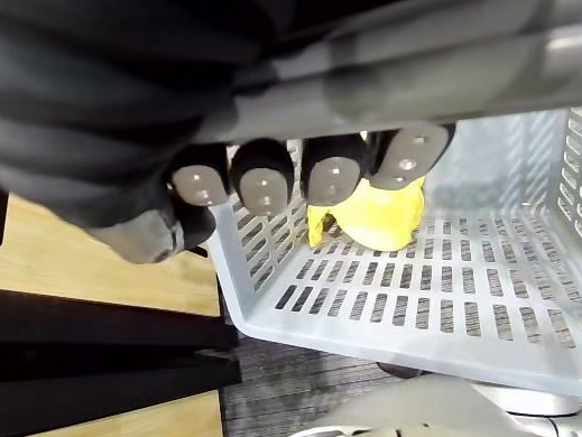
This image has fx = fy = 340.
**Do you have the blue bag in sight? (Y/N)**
N

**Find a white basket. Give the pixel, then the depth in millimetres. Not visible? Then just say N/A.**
(467, 276), 282 mm

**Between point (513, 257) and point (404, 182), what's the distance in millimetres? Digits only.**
244

